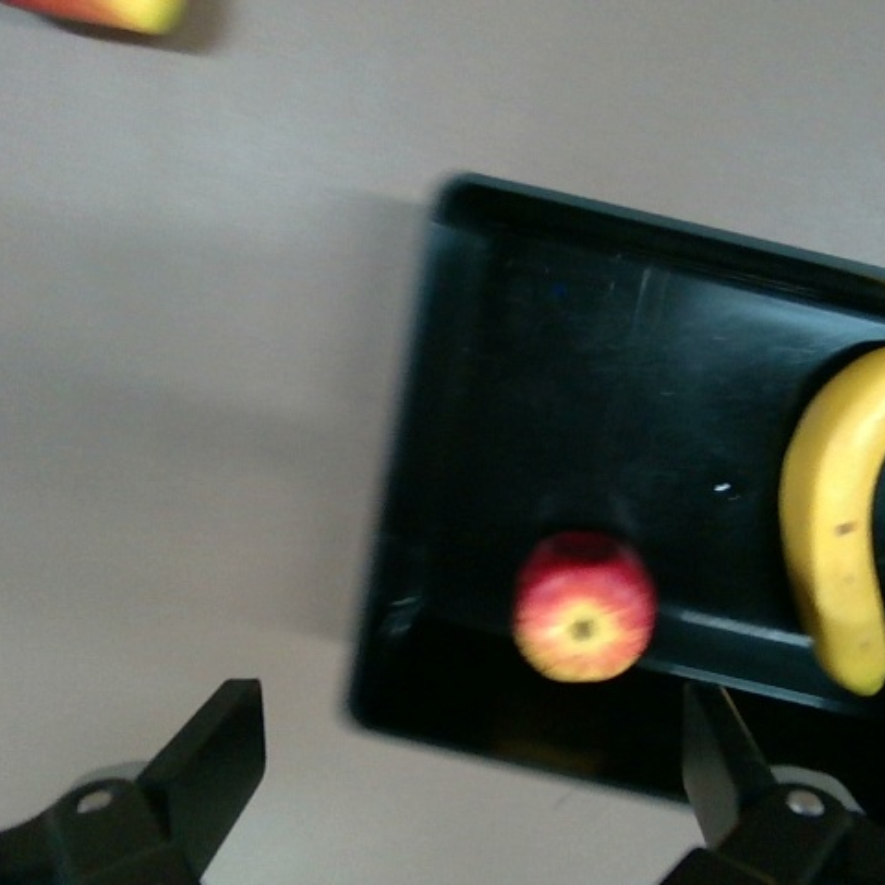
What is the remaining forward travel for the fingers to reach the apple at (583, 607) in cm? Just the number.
17.0
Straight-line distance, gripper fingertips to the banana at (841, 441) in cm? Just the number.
24.1
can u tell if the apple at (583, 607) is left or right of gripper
right
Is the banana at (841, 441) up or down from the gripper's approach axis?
up
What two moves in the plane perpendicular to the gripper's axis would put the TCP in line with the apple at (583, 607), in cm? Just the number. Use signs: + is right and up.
(4.1, -2.7)
